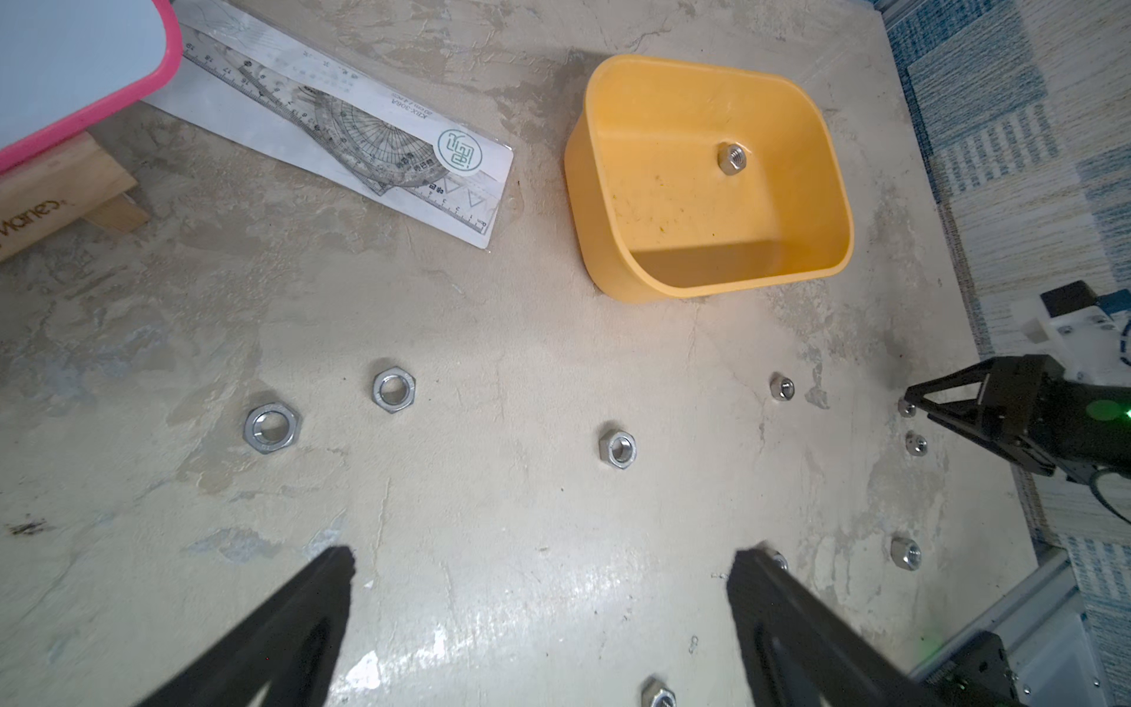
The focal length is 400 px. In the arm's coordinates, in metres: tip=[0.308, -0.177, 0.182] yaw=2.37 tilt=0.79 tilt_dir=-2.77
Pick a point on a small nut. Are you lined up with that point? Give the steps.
Small nut: at (618, 443)
Spot straight below the gripper: (448, 492)
Gap right in the image ≈ 0.121 m
Gap up in the image ≈ 0.027 m
Image right, in the arm's axes = (cos(yaw), sin(yaw)) = (cos(2.37), sin(2.37)) = (-0.717, 0.697)
Image up, in the arm's axes = (-sin(yaw), cos(yaw)) = (-0.697, -0.717)
Move = gap right * image right + gap up * image up = 0.121 * (-0.717, 0.697) + 0.027 * (-0.697, -0.717) = (-0.106, 0.065) m
Goal = tip + move = (0.308, -0.177) + (-0.106, 0.065) = (0.202, -0.112) m
Length of the move = sqrt((-0.106)^2 + 0.065^2) = 0.124 m
Lined up (within 0.02 m)? 0.124 >= 0.02, so no
